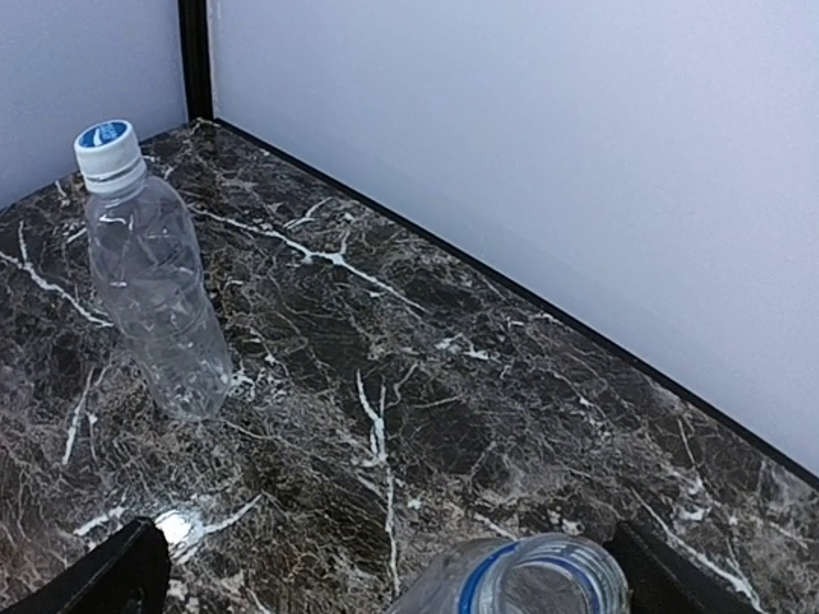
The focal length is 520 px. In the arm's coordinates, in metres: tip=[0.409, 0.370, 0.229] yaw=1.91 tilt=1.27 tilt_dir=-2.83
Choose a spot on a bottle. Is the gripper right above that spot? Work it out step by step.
Bottle: at (144, 250)
Where the gripper would land: below the picture
Error right in the picture ≈ -0.115 m
Error up in the picture ≈ 0.156 m
Picture right, in the arm's axes = (cos(yaw), sin(yaw)) = (cos(1.91), sin(1.91)) = (-0.333, 0.943)
Picture up, in the arm's axes = (-sin(yaw), cos(yaw)) = (-0.943, -0.333)
Move = error right × picture right + error up × picture up = -0.115 × (-0.333, 0.943) + 0.156 × (-0.943, -0.333) = (-0.109, -0.160) m
New position = tip + move = (0.409, 0.370) + (-0.109, -0.160) = (0.300, 0.210) m
Length of the move = √((-0.109)² + (-0.160)²) = 0.194 m
Lined up (within 0.02 m)? 0.194 ≥ 0.02, so no
